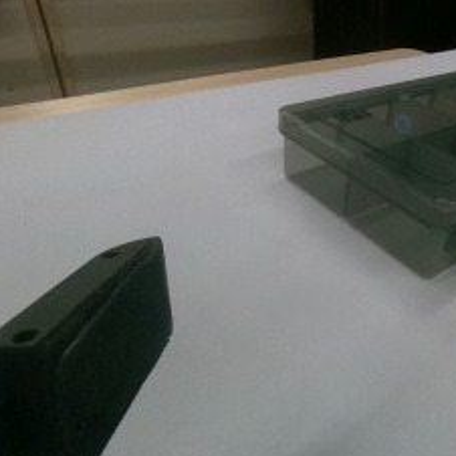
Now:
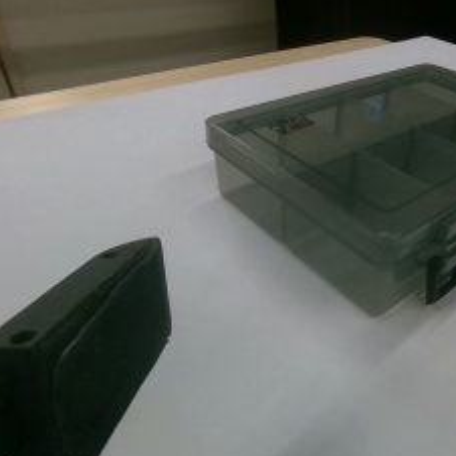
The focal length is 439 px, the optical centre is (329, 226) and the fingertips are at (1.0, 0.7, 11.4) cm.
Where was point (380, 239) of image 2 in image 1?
[438, 204]
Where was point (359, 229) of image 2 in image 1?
[419, 197]
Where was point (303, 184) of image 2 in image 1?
[370, 161]
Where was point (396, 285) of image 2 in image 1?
[445, 255]
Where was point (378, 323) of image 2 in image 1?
[429, 285]
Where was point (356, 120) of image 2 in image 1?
[407, 115]
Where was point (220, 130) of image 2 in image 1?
[294, 117]
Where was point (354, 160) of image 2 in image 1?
[408, 146]
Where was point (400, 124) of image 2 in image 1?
[447, 119]
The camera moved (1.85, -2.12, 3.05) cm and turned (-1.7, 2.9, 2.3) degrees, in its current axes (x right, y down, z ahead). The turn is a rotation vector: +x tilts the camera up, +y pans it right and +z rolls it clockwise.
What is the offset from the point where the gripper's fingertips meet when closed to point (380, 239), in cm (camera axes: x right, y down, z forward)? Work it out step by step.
Match in image 1: (438, 204)
Lens distortion: small
With the camera's turn undone = (438, 204) rotated by (1.7, -2.9, -2.3) degrees = (414, 187)
Parallax in y = 187 - 239 = -52 px
Pixels from centre = 187 - 226 = -39 px
Depth = (focal length * move down - pixels from centre * move ahead) / parallax = (439 * (-2.12) - (-39) * 3.05) / (-52) = (-930.68 - (-118.95)) / (-52) = -811.73 / (-52) = 15.6 cm
Right of the camera = (x - centre x) * depth / focal length = (380 - 329) * 15.6 / 439 = 1.8 cm
Down from the camera = (y - centre y) * depth / focal length = (239 - 226) * 15.6 / 439 = 0.5 cm
Offset = (right, down, depth) - fingertips = (1.8, 0.5, 15.6) - (1.0, 0.7, 11.4) = (0.8, -0.2, 4.2) cm
Is that point where the fingertips would close? no
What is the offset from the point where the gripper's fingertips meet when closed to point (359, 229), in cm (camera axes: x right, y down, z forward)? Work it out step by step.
Match in image 1: (419, 197)
Lens distortion: small
With the camera's turn undone = (419, 197) rotated by (1.7, -2.9, -2.3) degrees = (395, 181)
Parallax in y = 181 - 229 = -48 px
Pixels from centre = 181 - 226 = -45 px
Depth = (focal length * move down - pixels from centre * move ahead) / parallax = (439 * (-2.12) - (-45) * 3.05) / (-48) = (-930.68 - (-137.25)) / (-48) = -793.43 / (-48) = 16.5 cm
Right of the camera = (x - centre x) * depth / focal length = (359 - 329) * 16.5 / 439 = 1.1 cm
Down from the camera = (y - centre y) * depth / focal length = (229 - 226) * 16.5 / 439 = 0.1 cm
Offset = (right, down, depth) - fingertips = (1.1, 0.1, 16.5) - (1.0, 0.7, 11.4) = (0.1, -0.6, 5.1) cm
Is that point where the fingertips would close? no
